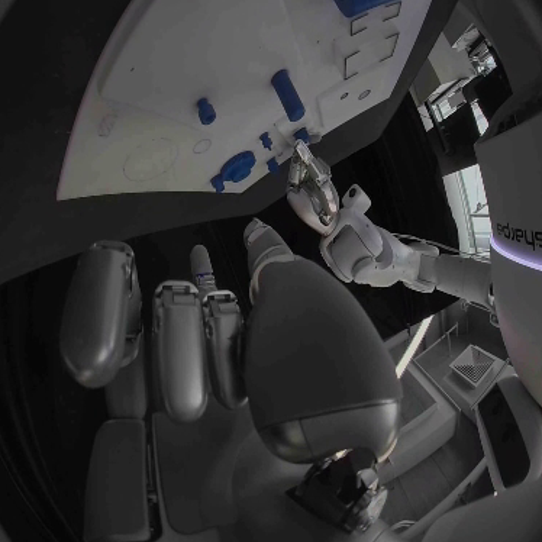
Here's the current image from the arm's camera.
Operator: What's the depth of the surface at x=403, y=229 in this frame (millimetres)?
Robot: 1362 millimetres
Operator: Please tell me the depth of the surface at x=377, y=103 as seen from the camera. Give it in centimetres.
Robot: 30.9 centimetres
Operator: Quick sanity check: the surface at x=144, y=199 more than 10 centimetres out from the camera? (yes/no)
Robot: yes
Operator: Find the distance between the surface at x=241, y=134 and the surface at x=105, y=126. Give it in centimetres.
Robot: 16.7 centimetres
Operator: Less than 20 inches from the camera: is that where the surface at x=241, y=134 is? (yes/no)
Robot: yes
